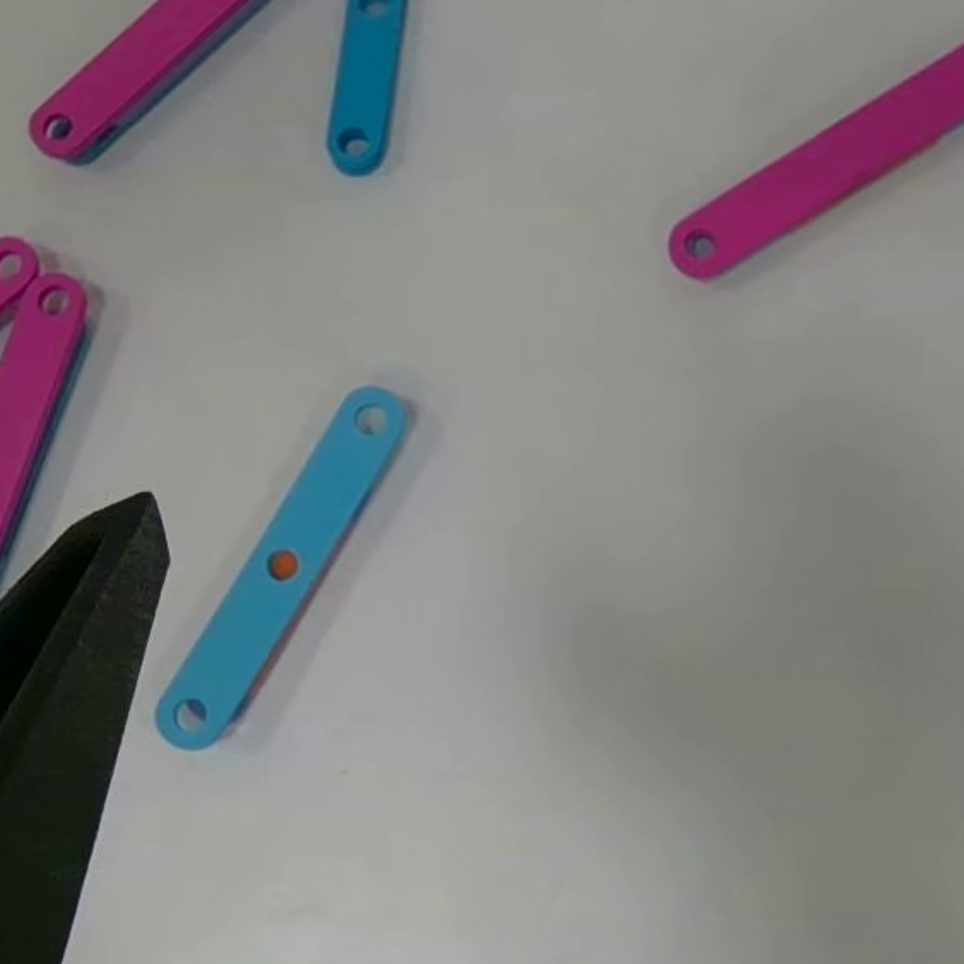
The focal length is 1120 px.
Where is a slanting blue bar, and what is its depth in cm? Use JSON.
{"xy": [202, 703], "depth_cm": 32.3}
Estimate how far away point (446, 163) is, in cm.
35.7
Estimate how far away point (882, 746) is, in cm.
31.7
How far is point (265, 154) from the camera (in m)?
0.361
